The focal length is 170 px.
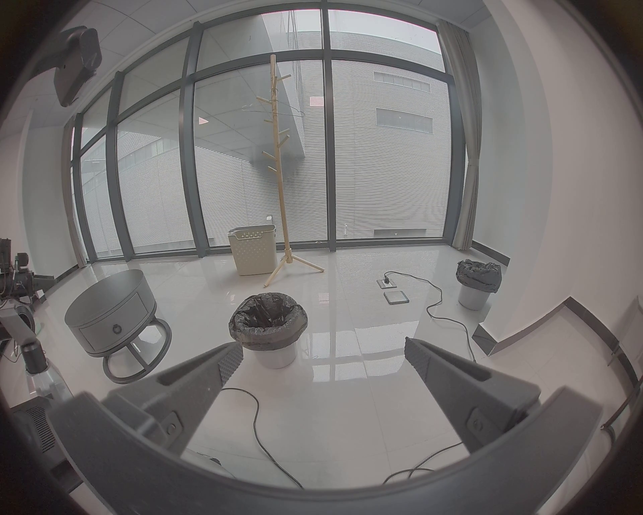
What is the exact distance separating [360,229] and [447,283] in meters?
1.03

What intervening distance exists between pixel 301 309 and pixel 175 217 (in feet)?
6.92

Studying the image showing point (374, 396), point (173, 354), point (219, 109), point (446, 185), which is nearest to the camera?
point (374, 396)

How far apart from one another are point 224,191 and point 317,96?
1367 millimetres

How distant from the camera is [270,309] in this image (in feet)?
2.23

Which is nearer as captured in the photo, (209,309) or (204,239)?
(209,309)

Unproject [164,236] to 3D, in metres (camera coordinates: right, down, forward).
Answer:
(-2.030, -0.263, 1.758)

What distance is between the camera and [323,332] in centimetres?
81.0

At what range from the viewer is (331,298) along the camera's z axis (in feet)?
3.47

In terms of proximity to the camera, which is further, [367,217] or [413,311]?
[367,217]

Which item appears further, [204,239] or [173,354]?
[204,239]

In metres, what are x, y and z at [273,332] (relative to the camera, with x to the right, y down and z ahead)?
(-0.151, 0.238, 0.511)

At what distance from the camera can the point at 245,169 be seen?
5.150ft

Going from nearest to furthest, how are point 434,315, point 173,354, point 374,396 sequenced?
1. point 374,396
2. point 173,354
3. point 434,315

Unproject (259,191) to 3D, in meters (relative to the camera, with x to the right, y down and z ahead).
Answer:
(-0.641, -0.671, 1.665)

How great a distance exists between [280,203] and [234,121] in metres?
1.15

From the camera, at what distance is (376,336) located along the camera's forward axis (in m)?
0.77

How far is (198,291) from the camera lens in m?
1.14

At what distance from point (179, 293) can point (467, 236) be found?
2826 millimetres

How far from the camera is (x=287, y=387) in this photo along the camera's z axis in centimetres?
54.6

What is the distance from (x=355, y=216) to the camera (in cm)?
179.0

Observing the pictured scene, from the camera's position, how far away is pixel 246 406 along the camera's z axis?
18.22 inches

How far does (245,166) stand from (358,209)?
1244 millimetres
